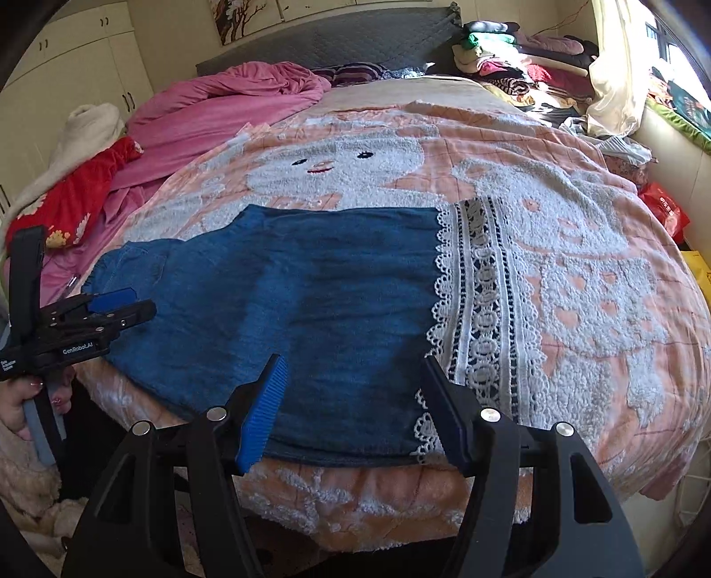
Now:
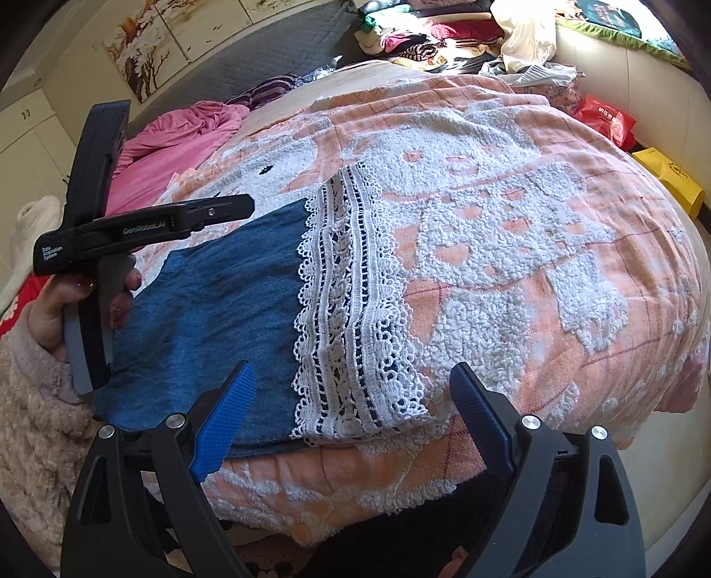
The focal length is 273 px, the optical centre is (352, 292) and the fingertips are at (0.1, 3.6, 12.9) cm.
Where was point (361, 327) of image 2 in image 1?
[516, 360]
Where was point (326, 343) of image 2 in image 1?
[465, 362]
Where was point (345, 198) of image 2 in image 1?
[485, 228]
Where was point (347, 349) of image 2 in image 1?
[501, 376]
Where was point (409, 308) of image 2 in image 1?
[540, 357]
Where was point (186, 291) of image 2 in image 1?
[274, 257]
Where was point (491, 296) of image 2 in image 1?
[590, 364]
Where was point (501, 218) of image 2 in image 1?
[600, 297]
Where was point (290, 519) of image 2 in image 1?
[337, 526]
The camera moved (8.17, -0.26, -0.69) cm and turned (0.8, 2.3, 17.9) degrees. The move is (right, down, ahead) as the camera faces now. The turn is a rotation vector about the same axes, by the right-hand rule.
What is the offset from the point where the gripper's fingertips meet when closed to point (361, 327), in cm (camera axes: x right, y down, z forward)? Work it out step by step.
Match in image 1: (516, 360)
Lens distortion: too large to triangulate
Depth by eye ≈ 12.6 cm
Right of the camera = (x - centre x) × depth / focal length = (361 - 352) × 12.6 / 273 = 0.4 cm
Down from the camera = (y - centre y) × depth / focal length = (327 - 292) × 12.6 / 273 = 1.6 cm
From the fingertips = (right, down, depth) - fingertips = (0.4, 1.6, 12.6) - (0.1, 3.6, 12.9) = (0.3, -2.0, -0.3) cm
Would the fingertips close on that exact spot? no
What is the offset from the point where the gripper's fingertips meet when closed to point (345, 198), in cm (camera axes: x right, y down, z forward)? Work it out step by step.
Match in image 1: (485, 228)
Lens distortion: too large to triangulate
Depth by eye ≈ 20.2 cm
Right of the camera ≈ -0.6 cm
Down from the camera ≈ -7.3 cm
From the fingertips = (right, down, depth) - fingertips = (-0.6, -7.3, 20.2) - (0.1, 3.6, 12.9) = (-0.7, -10.9, 7.3) cm
Would the fingertips close on that exact spot? no
